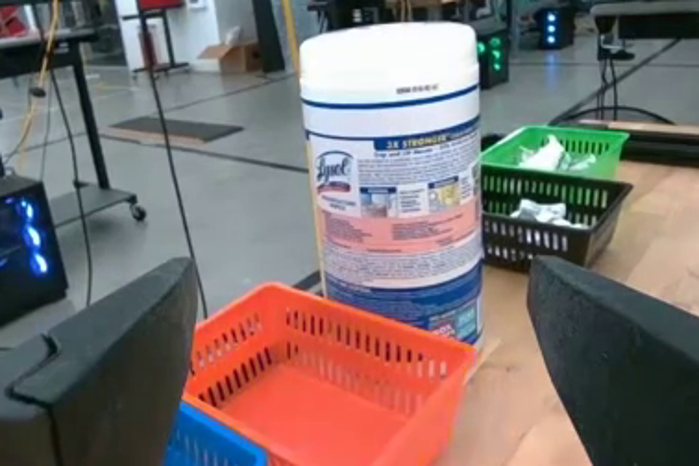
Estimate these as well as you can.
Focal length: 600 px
Query: Suppose a robot must pull the blue bin at (215, 463), not push it, so it lines up with the image centre. Which side of the blue bin at (215, 463) should the gripper hold, left or right?
A. right
B. left
Result: A
Query: To slide the blue bin at (215, 463) toward the centre of the photo, which side of it should I push, right or left?
A. left
B. right
Result: A
